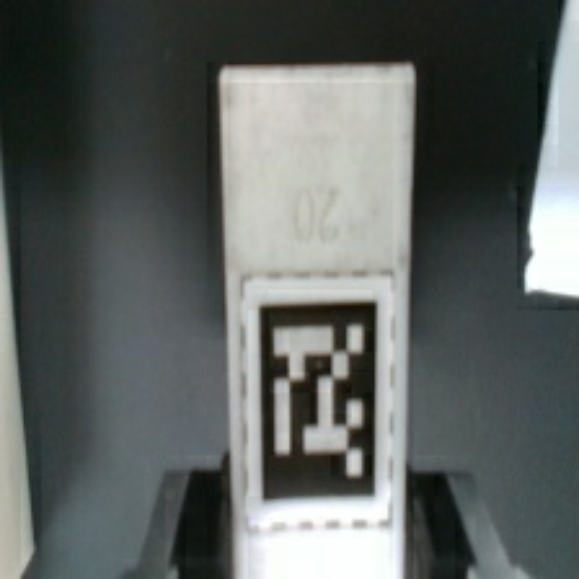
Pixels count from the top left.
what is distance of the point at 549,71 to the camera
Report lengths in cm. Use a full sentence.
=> The point at 549,71 sits 9.4 centimetres from the camera.
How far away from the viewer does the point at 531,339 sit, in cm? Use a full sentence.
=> Along the camera's viewing axis, the point at 531,339 is 10.6 centimetres out.
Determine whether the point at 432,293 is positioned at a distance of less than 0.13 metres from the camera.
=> Yes
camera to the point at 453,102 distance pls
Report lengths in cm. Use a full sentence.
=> In camera coordinates, the point at 453,102 has a depth of 9.6 centimetres.
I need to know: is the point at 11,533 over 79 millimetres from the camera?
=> Yes
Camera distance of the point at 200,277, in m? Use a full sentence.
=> The depth of the point at 200,277 is 0.106 metres.
